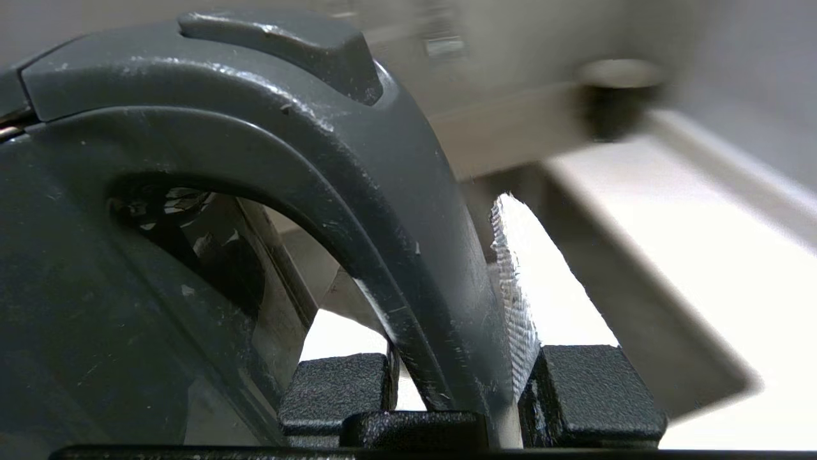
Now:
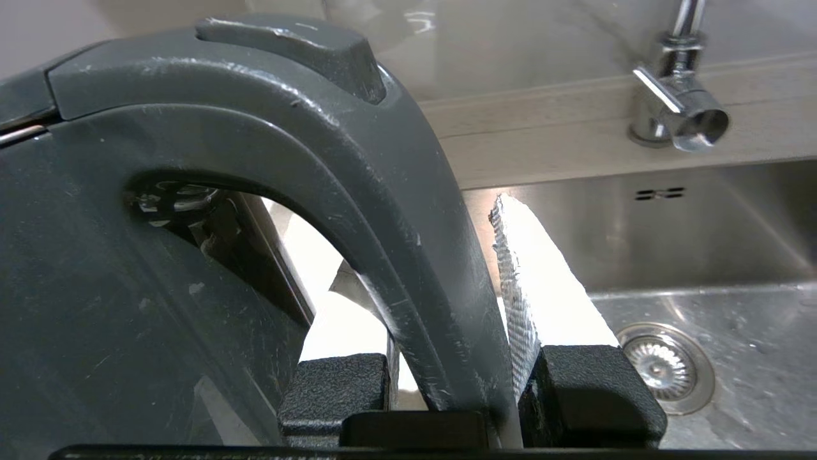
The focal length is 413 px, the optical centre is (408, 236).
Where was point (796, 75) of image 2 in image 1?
[447, 140]
